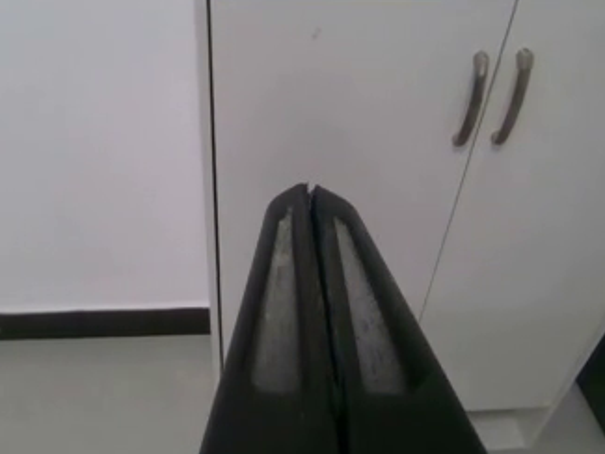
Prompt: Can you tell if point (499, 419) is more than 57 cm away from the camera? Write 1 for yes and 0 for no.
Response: 1

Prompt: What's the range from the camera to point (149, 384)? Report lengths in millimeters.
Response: 1119 mm

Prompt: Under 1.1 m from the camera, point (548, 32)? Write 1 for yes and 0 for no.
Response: 1

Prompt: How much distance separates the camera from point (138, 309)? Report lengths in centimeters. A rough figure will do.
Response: 114 cm

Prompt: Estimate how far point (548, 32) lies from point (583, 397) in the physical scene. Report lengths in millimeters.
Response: 882 mm

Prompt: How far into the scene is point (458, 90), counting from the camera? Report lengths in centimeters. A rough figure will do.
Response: 56 cm

